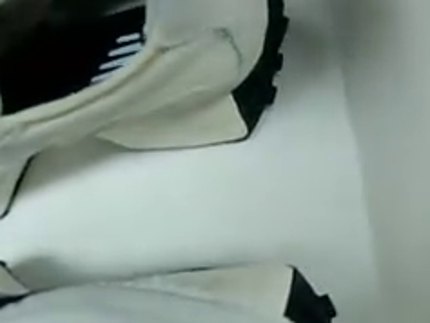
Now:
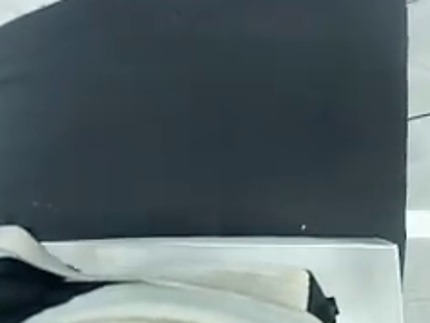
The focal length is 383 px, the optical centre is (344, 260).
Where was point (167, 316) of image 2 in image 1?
moved
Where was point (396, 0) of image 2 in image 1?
out of view
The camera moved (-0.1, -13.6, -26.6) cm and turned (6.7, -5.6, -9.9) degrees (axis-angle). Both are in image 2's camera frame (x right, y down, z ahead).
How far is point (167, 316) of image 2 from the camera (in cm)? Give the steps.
Match in image 1: it moved, so can't triangulate
Depth ≈ 9.1 cm
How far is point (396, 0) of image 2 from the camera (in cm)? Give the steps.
Match in image 1: out of view, so can't triangulate
Depth ≈ 43.0 cm
